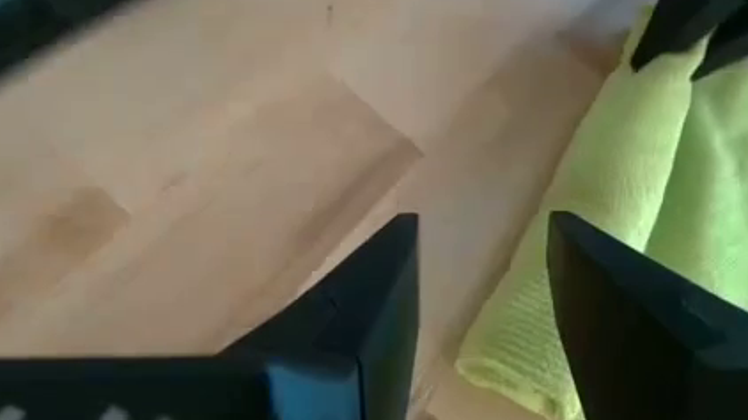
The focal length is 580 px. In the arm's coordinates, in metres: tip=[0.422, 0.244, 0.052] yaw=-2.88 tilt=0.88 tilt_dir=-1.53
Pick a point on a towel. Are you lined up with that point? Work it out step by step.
Towel: pixel (734, 188)
Going straight down, the gripper lands at: (413, 302)
Error right in the image ≈ 0.112 m
Error up in the image ≈ 0.043 m
Image right, in the arm's axes = (cos(yaw), sin(yaw)) = (cos(-2.88), sin(-2.88)) = (-0.966, -0.259)
Image up, in the arm's axes = (-sin(yaw), cos(yaw)) = (0.259, -0.966)
Move = error right × image right + error up × image up = 0.112 × (-0.966, -0.259) + 0.043 × (0.259, -0.966) = (-0.097, -0.071) m
Target = tip + move = (0.422, 0.244) + (-0.097, -0.071) = (0.325, 0.173) m
Distance to move = √((-0.097)² + (-0.071)²) = 0.120 m
Lined up (within 0.02 m)? 0.120 ≥ 0.02, so no
